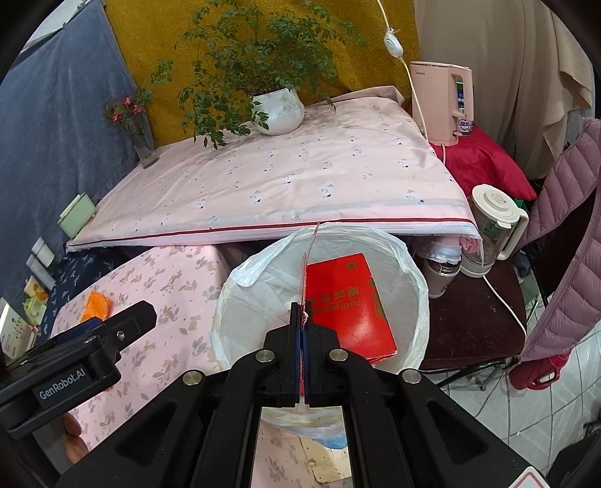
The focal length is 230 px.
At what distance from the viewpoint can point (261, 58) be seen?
41.8 cm

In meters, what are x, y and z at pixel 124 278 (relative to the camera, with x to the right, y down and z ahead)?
(-0.386, 0.057, 0.397)

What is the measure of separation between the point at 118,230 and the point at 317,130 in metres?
0.611

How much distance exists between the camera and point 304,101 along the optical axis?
29.25 inches

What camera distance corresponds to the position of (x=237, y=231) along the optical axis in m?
0.362

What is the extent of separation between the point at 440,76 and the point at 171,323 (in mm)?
782

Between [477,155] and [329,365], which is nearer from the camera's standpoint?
[329,365]

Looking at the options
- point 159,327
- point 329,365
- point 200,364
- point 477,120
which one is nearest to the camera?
point 329,365

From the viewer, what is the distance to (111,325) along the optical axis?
8.6 centimetres

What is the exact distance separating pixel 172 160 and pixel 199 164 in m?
0.291

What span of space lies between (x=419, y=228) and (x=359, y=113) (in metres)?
0.535

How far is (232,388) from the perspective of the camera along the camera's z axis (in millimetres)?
62

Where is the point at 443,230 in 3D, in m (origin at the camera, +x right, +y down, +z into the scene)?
(0.189, -0.029, 0.271)

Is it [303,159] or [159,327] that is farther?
[303,159]

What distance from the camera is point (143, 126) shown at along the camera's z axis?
832 mm

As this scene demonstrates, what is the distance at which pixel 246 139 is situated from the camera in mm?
681

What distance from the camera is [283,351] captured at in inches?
3.29

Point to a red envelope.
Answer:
(347,308)
